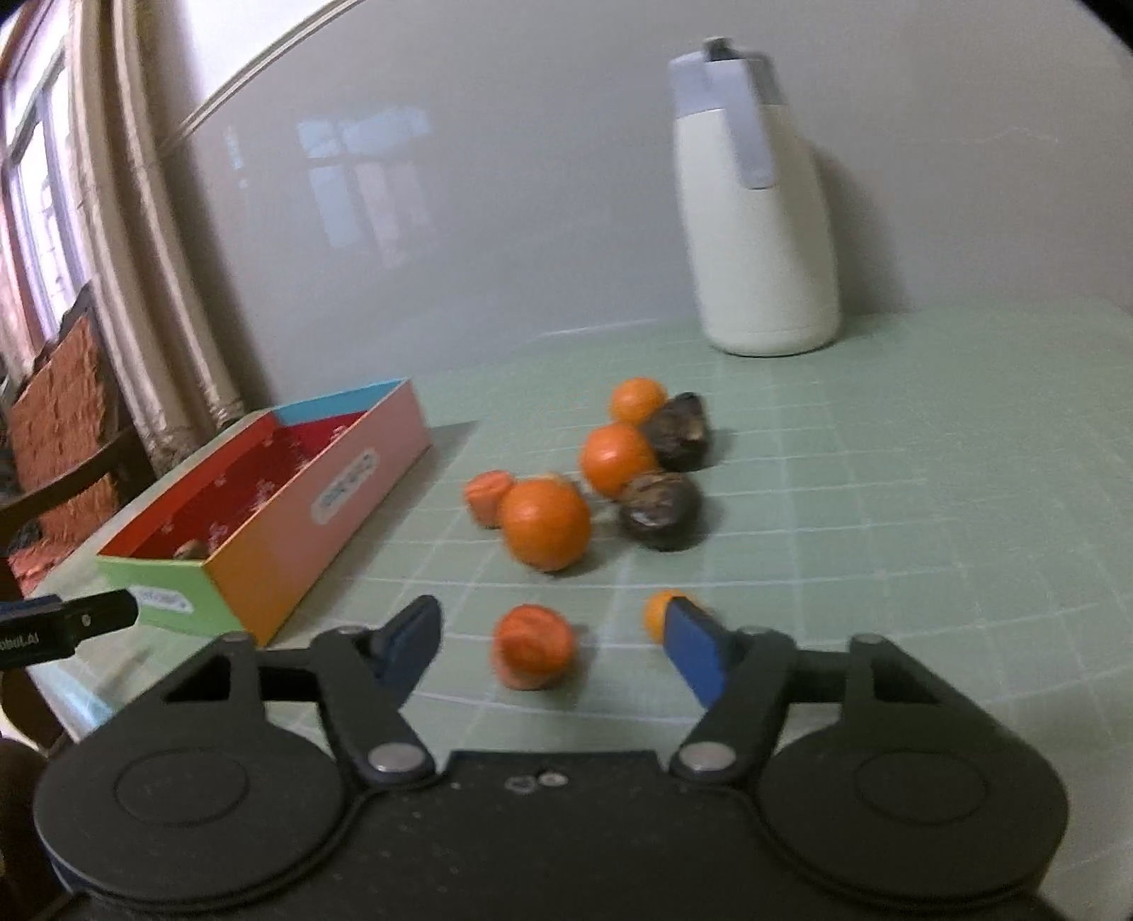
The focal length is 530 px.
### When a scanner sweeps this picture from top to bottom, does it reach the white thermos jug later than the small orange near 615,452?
no

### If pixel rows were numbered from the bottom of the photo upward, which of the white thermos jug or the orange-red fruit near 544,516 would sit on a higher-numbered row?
the white thermos jug

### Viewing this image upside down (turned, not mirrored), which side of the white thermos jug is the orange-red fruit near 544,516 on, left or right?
right

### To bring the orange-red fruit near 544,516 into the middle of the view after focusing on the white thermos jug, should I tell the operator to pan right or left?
left

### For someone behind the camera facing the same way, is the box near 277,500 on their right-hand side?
no

